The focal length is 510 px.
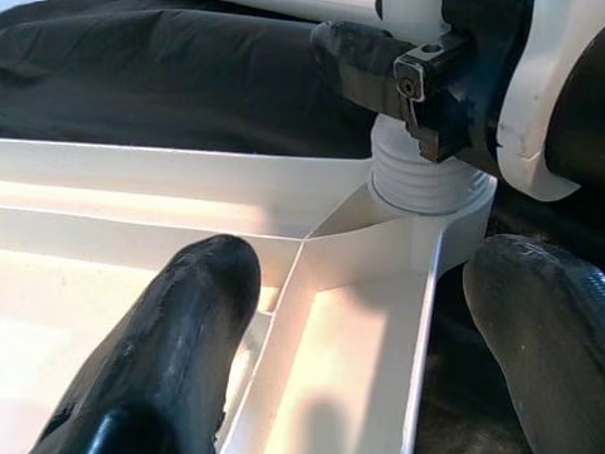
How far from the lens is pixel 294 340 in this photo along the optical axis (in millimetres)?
196

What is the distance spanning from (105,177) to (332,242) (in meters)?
0.14

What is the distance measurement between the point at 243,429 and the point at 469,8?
0.475 ft

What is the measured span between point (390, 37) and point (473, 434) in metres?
0.13

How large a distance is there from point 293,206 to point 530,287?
6.81 inches

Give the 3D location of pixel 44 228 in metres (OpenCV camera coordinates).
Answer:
(-0.124, 0.001, 0.252)

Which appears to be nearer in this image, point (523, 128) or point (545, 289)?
point (545, 289)

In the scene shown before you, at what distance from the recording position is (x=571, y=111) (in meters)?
0.12

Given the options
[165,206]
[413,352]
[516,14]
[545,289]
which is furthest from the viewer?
[165,206]

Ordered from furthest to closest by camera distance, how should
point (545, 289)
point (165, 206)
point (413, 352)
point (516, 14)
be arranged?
point (165, 206) > point (413, 352) > point (516, 14) > point (545, 289)

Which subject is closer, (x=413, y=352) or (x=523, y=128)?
(x=523, y=128)

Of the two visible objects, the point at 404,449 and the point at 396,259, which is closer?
the point at 404,449

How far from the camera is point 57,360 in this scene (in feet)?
0.70

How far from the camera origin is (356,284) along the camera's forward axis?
21.1 cm

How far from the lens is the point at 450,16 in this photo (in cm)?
14.3

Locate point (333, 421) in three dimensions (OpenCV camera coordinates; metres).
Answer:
(0.011, 0.066, 0.174)

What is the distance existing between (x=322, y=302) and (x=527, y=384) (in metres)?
0.14

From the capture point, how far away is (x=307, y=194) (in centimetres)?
23.9

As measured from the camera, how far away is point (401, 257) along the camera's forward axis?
0.20 meters

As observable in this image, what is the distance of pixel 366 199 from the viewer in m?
0.21

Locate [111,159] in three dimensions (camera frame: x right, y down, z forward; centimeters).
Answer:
(-9.7, -3.5, 26.4)

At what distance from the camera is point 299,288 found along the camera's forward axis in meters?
0.20

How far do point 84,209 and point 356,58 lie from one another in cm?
17.9
